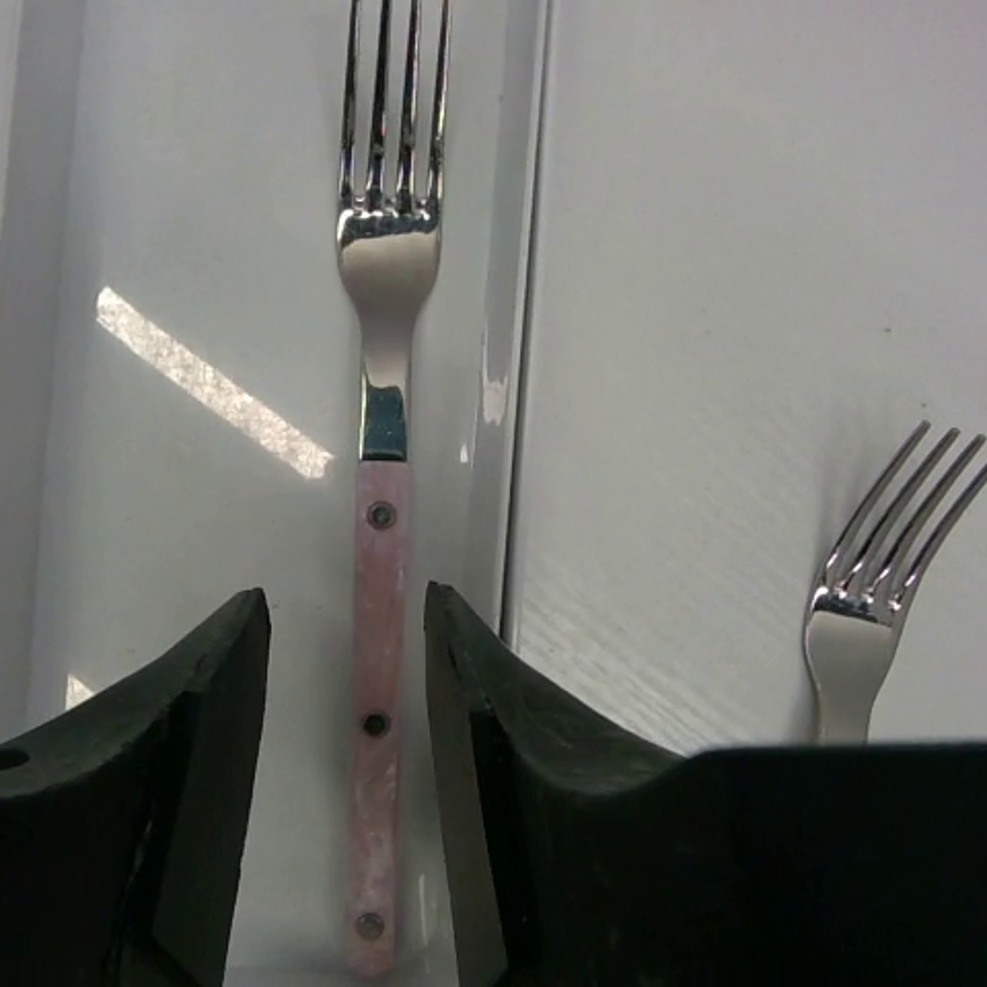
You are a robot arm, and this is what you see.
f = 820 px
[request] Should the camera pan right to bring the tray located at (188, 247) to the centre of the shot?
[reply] No
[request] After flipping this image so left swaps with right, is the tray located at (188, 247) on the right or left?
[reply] Right
